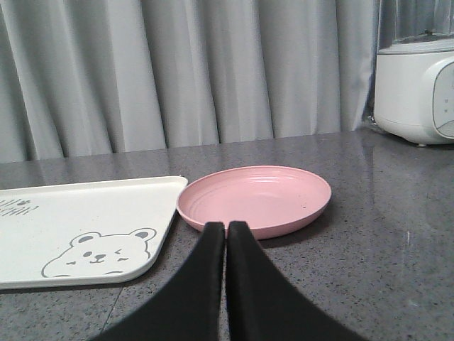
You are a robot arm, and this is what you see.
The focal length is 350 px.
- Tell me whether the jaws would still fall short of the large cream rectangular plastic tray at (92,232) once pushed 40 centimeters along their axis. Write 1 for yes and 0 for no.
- 0
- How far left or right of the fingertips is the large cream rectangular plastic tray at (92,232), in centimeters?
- 16.7 centimeters to the left
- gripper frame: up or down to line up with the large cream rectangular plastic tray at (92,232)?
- down
